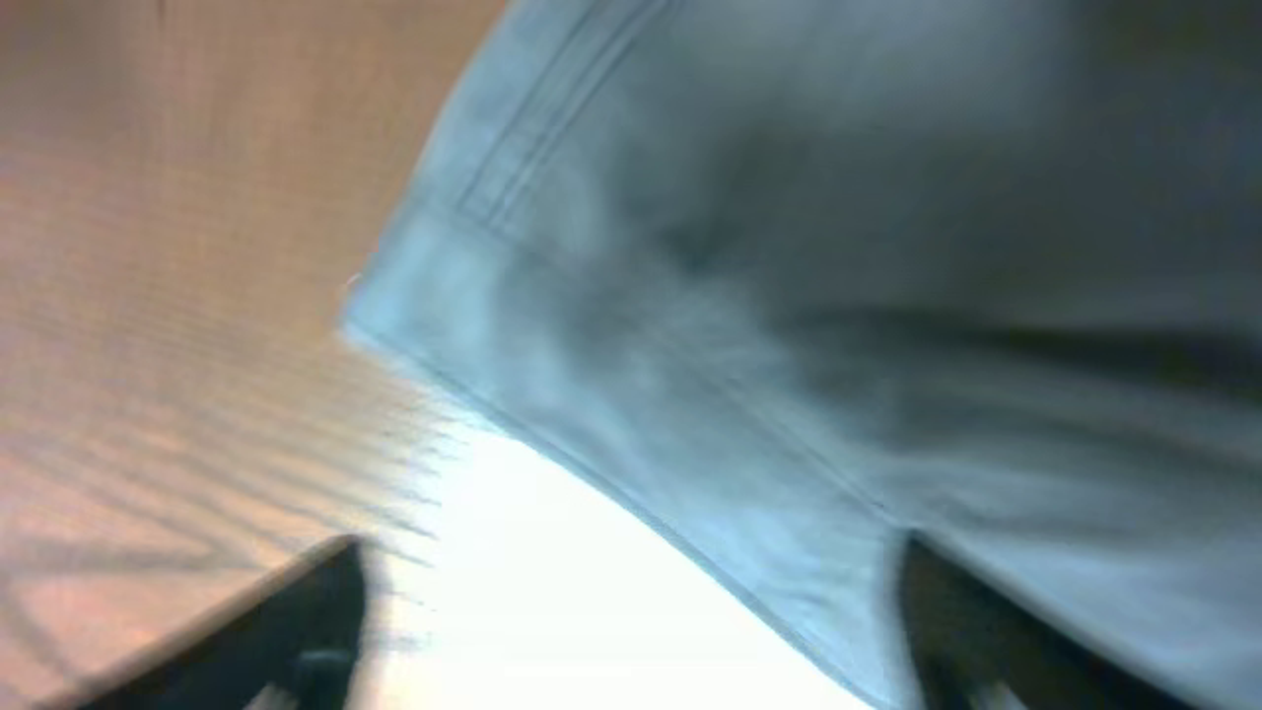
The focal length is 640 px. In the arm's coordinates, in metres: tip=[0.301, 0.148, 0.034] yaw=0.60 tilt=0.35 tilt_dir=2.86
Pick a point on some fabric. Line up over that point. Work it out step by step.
Fabric: at (821, 253)
Where the gripper would land: (676, 474)
Offset right in the image ≈ 0.028 m
Offset up in the image ≈ 0.048 m
Image right, in the arm's axes = (cos(yaw), sin(yaw)) = (cos(0.60), sin(0.60)) = (0.825, 0.565)
Image up, in the arm's axes = (-sin(yaw), cos(yaw)) = (-0.565, 0.825)
Move = offset right · image right + offset up · image up = 0.028 · (0.825, 0.565) + 0.048 · (-0.565, 0.825) = (-0.004, 0.055) m
New position = tip + move = (0.301, 0.148) + (-0.004, 0.055) = (0.297, 0.203) m
Length of the move = √((-0.004)² + 0.055²) = 0.055 m
Lined up already (within 0.02 m)? 0.055 ≥ 0.02, so no
